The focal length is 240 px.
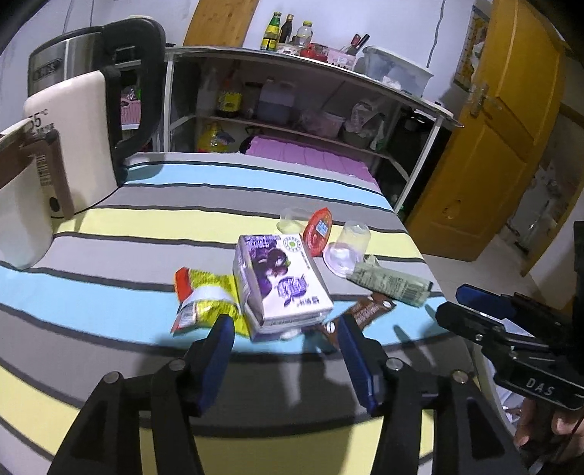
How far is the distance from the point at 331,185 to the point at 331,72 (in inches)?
23.73

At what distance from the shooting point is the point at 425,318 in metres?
0.20

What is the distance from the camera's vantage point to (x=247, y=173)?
0.31 meters

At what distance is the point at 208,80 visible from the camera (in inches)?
33.16

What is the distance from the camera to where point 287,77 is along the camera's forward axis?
0.95 m

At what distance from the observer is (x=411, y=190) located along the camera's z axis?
3.421 ft

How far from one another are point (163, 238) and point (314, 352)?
16.5 centimetres

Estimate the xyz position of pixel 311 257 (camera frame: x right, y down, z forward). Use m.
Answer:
(0.015, 0.015, 0.173)

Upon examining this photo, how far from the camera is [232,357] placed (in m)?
0.14

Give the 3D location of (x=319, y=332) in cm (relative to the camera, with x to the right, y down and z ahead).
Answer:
(2.1, 7.1, 16.6)

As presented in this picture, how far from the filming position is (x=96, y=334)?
0.373ft

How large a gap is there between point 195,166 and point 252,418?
304 mm

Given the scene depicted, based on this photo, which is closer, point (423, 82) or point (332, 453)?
point (332, 453)

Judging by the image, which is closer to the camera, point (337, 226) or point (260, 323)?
point (260, 323)

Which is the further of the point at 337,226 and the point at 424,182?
the point at 424,182

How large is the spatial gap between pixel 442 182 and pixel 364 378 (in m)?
1.11

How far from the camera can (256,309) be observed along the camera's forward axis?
134mm

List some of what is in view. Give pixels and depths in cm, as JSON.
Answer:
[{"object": "purple carton", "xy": [280, 280], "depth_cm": 14.9}]
